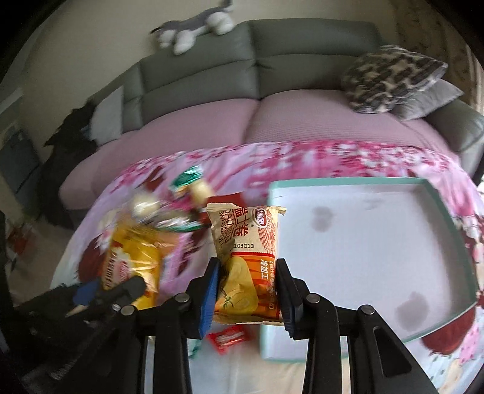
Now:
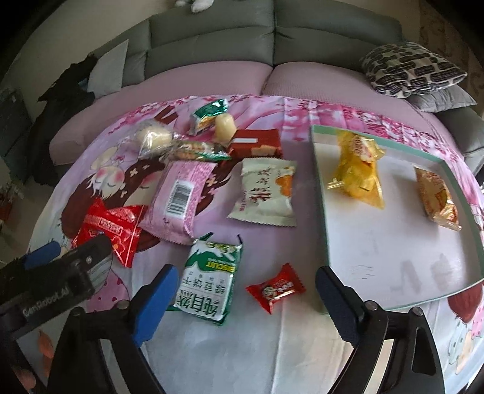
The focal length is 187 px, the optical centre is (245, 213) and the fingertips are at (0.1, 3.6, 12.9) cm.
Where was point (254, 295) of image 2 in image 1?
[212, 341]
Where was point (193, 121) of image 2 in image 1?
[172, 190]
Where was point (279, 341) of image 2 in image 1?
[231, 376]
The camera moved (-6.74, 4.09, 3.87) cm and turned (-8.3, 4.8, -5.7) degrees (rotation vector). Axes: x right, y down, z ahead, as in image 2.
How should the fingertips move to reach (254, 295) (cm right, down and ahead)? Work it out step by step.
Match in image 1: (212, 341)
Lens distortion: too large to triangulate
Depth ≈ 13.2 cm
Right of the camera ≈ 0.7 cm
Down from the camera ≈ 6.2 cm
Offset = (right, down, depth) - fingertips = (0.7, 6.2, 13.2) - (0.1, 3.6, 12.9) = (0.6, 2.6, 0.3) cm
Between the fingers? no
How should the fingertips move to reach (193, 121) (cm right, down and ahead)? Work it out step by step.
Match in image 1: (172, 190)
Lens distortion: large, but it mostly cancels out here
With the camera's turn undone = (172, 190) rotated by (8.3, -4.8, 5.7) degrees = (155, 152)
Parallax in x = 155 - 193 = -38 px
Pixels from centre = 155 - 245 = -90 px
Depth = (focal length · move right - pixels from centre · move ahead) / parallax = (187 · (-6.74) - (-90) · 3.87) / (-38) = (-1260.38 - (-348.3)) / (-38) = -912.08 / (-38) = 24.0 cm
Right of the camera ≈ -7.5 cm
Down from the camera ≈ -13.5 cm
Offset = (right, down, depth) - fingertips = (-7.5, -13.5, 24.0) - (0.1, 3.6, 12.9) = (-7.6, -17.1, 11.1) cm
Between the fingers? no
